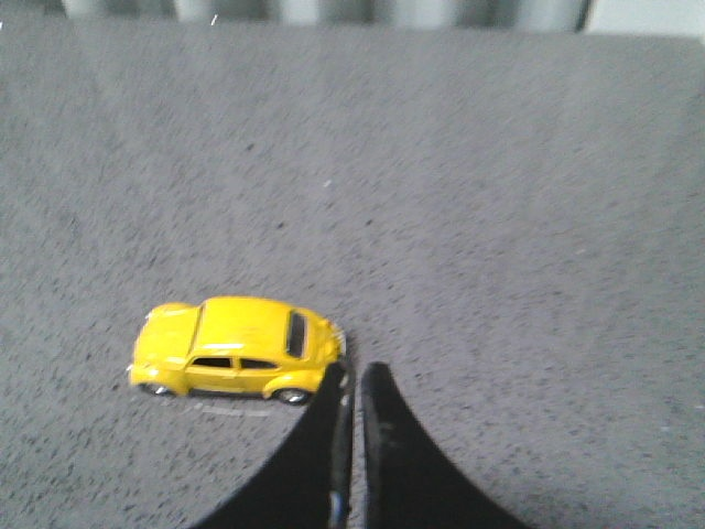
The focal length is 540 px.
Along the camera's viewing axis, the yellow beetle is 25.6 cm out.
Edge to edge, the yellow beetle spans 4.8 cm.
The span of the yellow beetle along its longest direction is 10.4 cm.
